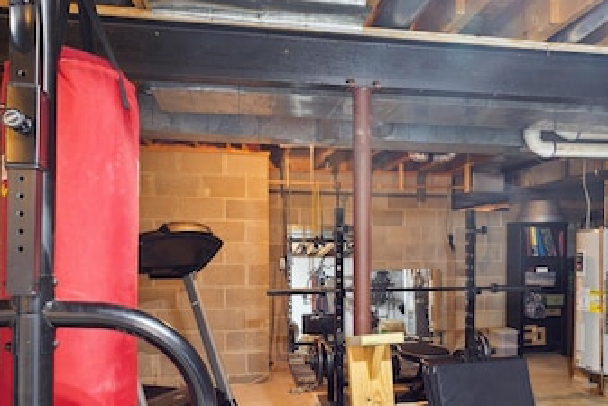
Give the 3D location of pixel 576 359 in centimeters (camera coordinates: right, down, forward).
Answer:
(263, 151, 463)

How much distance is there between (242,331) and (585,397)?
128 inches

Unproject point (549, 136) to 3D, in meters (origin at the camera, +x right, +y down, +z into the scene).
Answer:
(1.78, -0.47, 3.67)

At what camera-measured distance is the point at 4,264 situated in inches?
37.2

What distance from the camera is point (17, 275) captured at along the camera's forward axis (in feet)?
2.99

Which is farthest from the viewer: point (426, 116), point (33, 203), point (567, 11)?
point (426, 116)

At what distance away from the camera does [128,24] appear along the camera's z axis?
2.27 meters

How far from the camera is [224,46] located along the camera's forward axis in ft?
7.61

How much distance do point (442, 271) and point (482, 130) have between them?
9.96 feet

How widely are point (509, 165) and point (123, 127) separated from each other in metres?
5.63

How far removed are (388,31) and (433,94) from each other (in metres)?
0.45

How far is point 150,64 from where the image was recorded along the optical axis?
7.48 ft

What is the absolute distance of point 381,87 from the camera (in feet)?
7.83

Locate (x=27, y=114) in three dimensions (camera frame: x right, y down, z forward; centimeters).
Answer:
(-47, -14, 95)

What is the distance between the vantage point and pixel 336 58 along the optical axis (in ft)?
7.70

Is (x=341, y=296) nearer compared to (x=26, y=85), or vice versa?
(x=26, y=85)

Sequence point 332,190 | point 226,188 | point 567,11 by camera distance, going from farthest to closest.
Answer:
point 332,190, point 226,188, point 567,11

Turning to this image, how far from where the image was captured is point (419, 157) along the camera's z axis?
218 inches

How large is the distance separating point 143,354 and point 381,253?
3.09m

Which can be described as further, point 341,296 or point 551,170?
point 551,170

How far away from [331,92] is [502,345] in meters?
4.76

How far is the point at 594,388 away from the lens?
14.7 feet

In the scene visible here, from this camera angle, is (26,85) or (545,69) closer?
(26,85)
